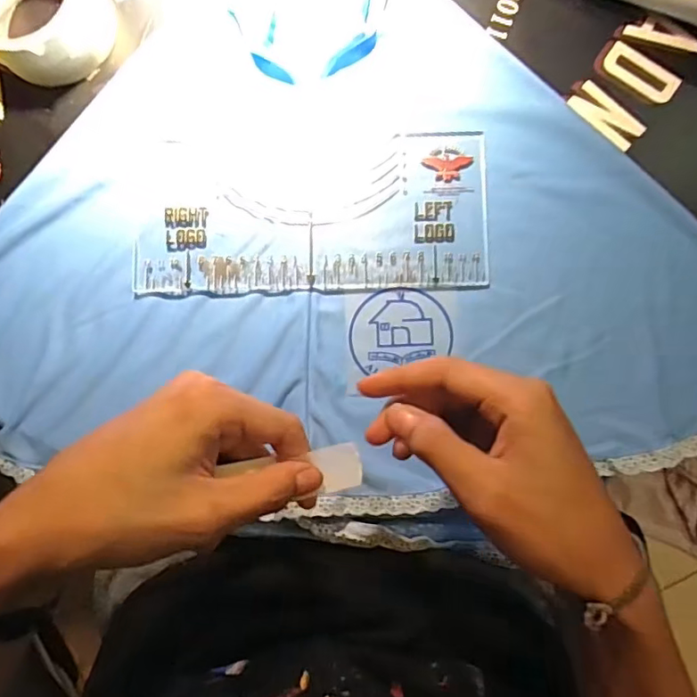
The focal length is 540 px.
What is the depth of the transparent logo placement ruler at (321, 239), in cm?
39.4
